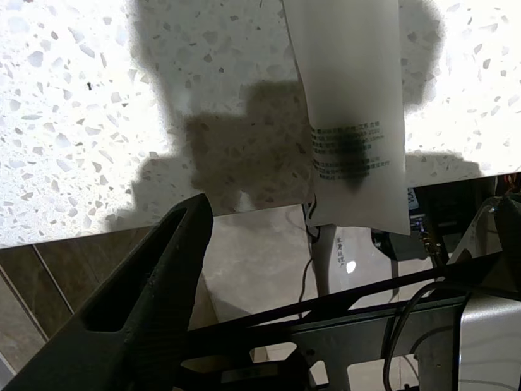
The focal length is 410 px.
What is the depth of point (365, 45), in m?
0.117
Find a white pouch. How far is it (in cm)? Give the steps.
Location: (344, 30)
Edge pixels: (310, 119), (403, 114)
Size in the image = √((403 - 310)² + (119 - 114)²) = 93 px
True size ≈ 2.8 cm
Depth = focal length × true size / size in the image = 410 × 2.8 / 93 = 12.3 cm
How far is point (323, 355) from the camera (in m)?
0.302
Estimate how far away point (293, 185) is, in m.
0.150
